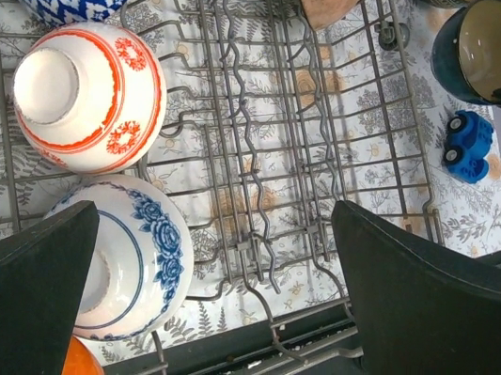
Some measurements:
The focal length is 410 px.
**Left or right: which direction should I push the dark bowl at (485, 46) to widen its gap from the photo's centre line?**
right

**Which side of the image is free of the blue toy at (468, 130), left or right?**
left

